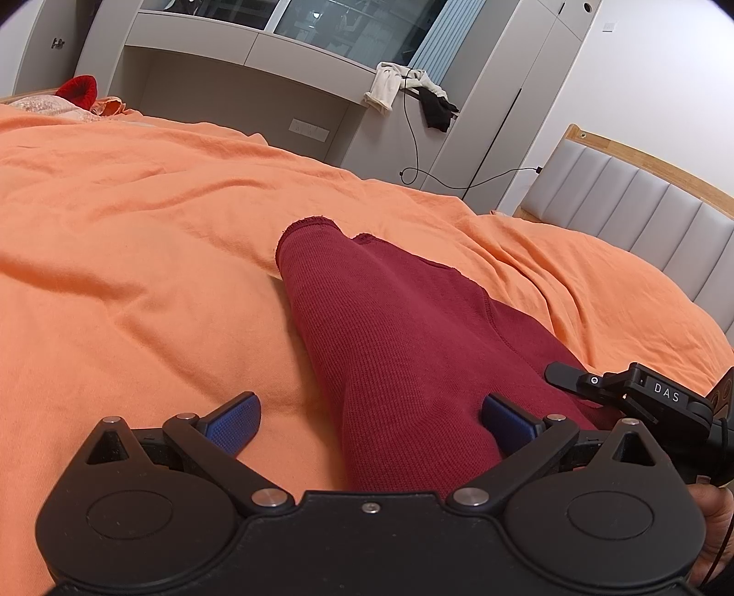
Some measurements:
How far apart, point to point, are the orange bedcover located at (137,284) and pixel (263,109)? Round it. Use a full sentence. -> Between the orange bedcover located at (137,284) and pixel (263,109), the distance is 214 centimetres.
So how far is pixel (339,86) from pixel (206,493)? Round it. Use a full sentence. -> The segment joining pixel (339,86) and pixel (206,493) has a length of 176 centimetres.
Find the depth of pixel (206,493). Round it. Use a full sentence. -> In camera coordinates, pixel (206,493) has a depth of 6 centimetres.
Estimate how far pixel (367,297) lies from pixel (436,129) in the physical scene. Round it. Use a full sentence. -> Pixel (367,297) lies at a distance from pixel (436,129) of about 178 centimetres.
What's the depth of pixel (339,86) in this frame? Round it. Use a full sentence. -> The scene depth at pixel (339,86) is 138 centimetres.
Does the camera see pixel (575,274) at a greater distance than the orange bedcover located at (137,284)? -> yes
